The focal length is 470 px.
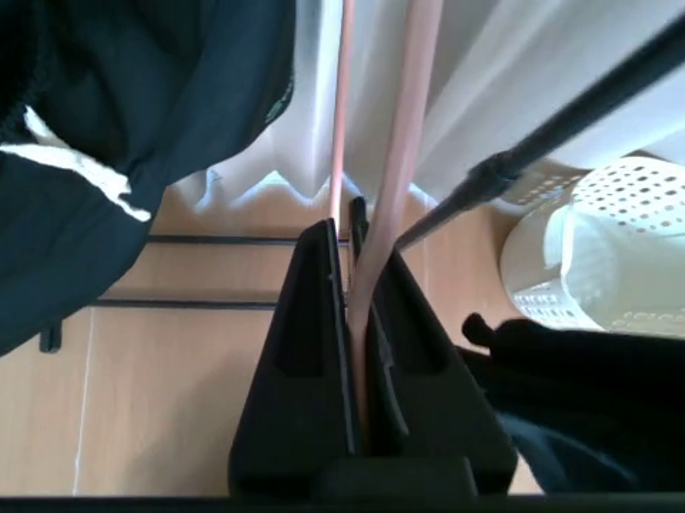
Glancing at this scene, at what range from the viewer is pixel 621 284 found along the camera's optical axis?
48.64 inches

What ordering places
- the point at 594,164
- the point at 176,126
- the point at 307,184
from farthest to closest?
the point at 307,184
the point at 594,164
the point at 176,126

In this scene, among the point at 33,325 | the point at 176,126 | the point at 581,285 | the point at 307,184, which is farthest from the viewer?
the point at 581,285

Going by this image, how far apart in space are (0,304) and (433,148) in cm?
85.5

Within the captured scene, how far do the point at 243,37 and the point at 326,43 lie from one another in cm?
19.8

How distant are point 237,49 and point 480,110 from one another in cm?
56.2

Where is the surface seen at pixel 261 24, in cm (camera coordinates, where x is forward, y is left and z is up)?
(39.3, 6.9, 19.8)

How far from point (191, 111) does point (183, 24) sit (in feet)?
0.264

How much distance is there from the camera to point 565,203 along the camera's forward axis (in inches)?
36.55

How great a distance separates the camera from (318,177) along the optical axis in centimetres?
106.6

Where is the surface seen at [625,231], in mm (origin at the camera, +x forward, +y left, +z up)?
(1224, -710, 63)

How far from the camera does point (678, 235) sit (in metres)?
1.110

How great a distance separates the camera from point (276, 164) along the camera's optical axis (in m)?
1.055

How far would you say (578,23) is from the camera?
590mm

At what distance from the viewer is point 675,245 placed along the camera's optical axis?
1122 millimetres

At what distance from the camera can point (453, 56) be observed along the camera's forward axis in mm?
559

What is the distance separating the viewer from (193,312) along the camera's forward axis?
1138 mm

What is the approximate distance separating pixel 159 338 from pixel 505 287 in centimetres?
88.1

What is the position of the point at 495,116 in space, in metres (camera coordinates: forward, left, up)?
(0.821, -0.261, 0.242)

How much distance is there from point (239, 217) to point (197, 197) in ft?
0.387

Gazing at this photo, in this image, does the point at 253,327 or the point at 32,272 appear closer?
the point at 32,272

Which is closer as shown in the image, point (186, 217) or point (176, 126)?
point (176, 126)

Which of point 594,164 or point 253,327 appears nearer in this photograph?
point 594,164
